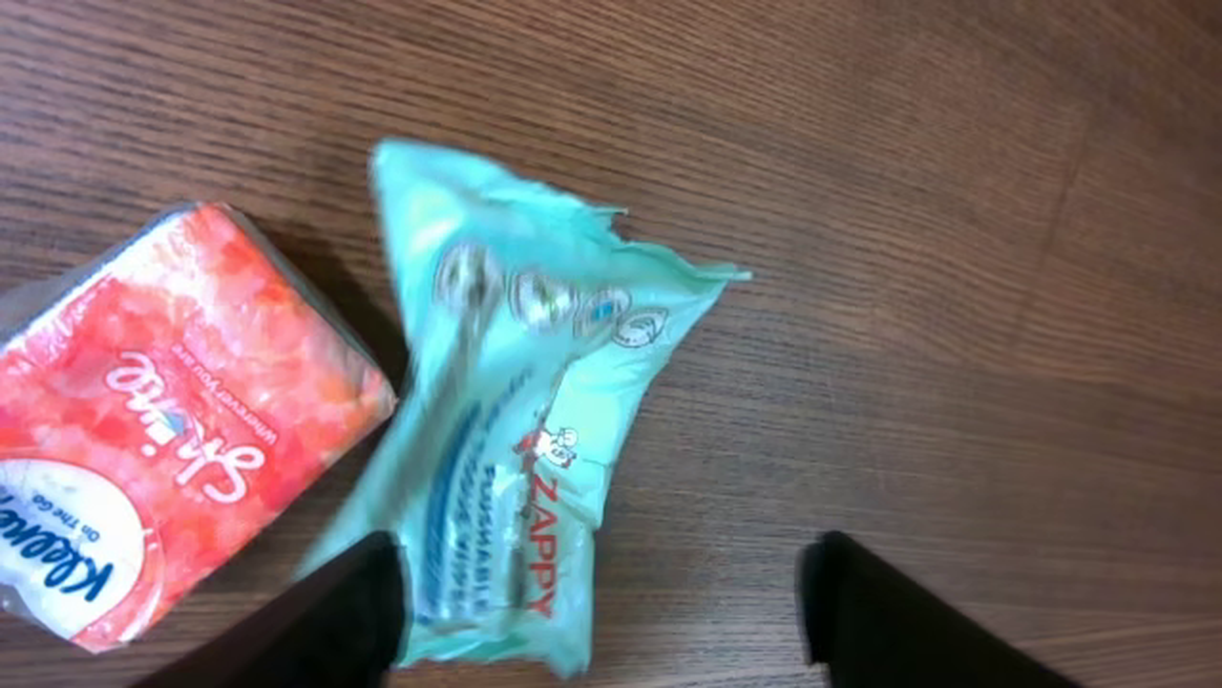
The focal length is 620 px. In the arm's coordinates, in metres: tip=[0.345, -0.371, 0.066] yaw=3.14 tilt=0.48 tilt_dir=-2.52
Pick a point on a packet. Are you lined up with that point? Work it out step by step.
Packet: at (548, 306)
Spot straight below the gripper: (529, 464)
Error right in the picture ≈ 0.002 m
Error up in the picture ≈ 0.036 m
Picture right, in the arm's axes = (cos(yaw), sin(yaw)) = (cos(3.14), sin(3.14)) = (-1.000, 0.002)
Picture up, in the arm's axes = (-sin(yaw), cos(yaw)) = (-0.002, -1.000)
Move = error right · picture right + error up · picture up = 0.002 · (-1.000, 0.002) + 0.036 · (-0.002, -1.000) = (-0.002, -0.036) m
Goal = tip + move = (0.345, -0.371) + (-0.002, -0.036) = (0.343, -0.407) m
Distance to move = √((-0.002)² + (-0.036)²) = 0.036 m
Lined up (within 0.02 m)? 0.036 ≥ 0.02, so no
